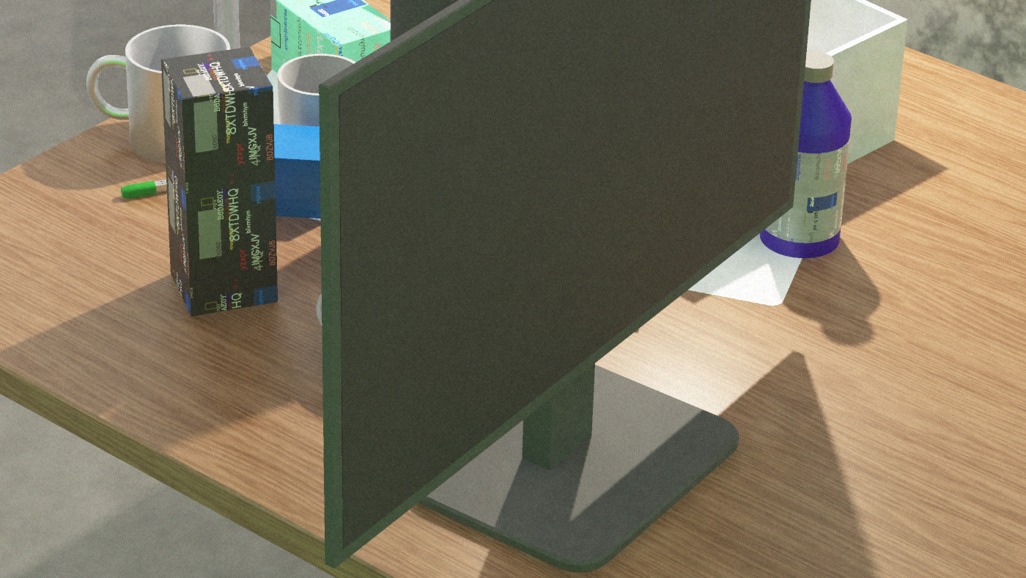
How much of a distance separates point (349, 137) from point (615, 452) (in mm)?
494

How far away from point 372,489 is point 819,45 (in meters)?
0.854

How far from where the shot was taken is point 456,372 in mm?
2002

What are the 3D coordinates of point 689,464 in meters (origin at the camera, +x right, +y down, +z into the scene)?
(0.131, 0.130, 2.196)

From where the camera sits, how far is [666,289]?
7.288 feet

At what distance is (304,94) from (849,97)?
1.534 ft

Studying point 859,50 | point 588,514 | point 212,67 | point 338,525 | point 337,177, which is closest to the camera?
point 337,177

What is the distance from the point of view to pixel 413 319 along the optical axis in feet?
6.335

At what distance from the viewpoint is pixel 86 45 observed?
15.055 feet

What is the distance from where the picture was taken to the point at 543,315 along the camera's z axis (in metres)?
2.075

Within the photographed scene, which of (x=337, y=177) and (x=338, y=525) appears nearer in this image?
(x=337, y=177)

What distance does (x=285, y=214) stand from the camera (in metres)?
2.496

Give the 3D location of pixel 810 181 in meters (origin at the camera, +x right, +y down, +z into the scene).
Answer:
(0.243, -0.088, 2.421)

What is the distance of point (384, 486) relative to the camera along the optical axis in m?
1.973

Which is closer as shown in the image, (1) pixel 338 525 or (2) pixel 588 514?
(1) pixel 338 525

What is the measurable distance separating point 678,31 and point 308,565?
154.4 centimetres

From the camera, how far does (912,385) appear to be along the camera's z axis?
7.572 feet

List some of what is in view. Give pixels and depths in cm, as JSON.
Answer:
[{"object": "bottle", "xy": [816, 169], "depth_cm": 241.5}, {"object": "monitor", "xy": [538, 257], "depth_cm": 204.1}]
